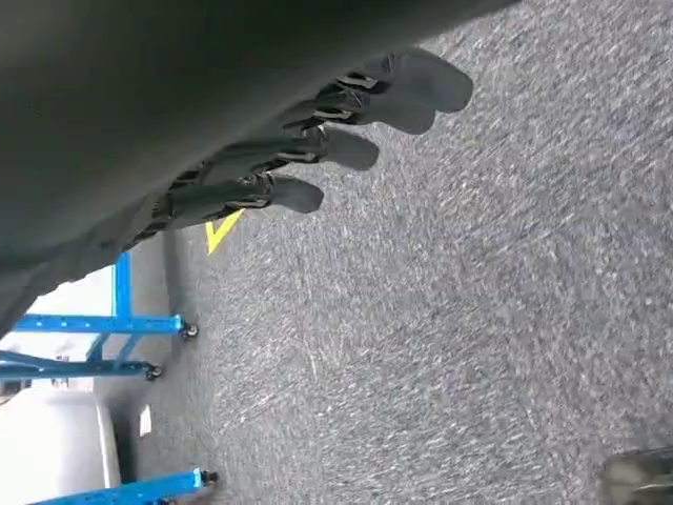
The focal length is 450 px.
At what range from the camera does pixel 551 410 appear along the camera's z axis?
1.400ft

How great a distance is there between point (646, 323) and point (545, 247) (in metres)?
0.112

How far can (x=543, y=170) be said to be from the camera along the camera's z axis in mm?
439

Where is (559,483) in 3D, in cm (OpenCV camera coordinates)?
(21.8, 22.5, 41.9)

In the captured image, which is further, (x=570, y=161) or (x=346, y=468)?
(x=346, y=468)

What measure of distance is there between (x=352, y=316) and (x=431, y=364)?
14.9 cm

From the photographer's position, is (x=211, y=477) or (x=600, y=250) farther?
(x=211, y=477)

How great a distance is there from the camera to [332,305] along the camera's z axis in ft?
2.236

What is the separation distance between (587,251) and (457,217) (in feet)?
0.495

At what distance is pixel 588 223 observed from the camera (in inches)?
15.90

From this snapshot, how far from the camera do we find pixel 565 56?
0.424 m

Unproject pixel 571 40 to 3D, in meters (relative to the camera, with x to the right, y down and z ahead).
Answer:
(0.228, -0.206, 0.419)

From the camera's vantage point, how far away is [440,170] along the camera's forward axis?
1.760ft

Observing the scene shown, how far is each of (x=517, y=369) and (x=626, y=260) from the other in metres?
0.154

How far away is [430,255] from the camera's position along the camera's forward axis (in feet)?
1.788

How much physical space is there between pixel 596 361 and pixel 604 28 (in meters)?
0.307

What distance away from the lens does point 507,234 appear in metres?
0.468

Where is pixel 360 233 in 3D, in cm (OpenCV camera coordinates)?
(3.5, -2.8, 64.0)

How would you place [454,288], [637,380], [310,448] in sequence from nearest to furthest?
1. [637,380]
2. [454,288]
3. [310,448]

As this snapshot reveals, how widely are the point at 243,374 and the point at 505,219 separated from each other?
1.995 feet

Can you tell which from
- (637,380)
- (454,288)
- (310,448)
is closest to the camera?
(637,380)

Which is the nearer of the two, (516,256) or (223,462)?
(516,256)

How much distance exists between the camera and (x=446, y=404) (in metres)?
0.524
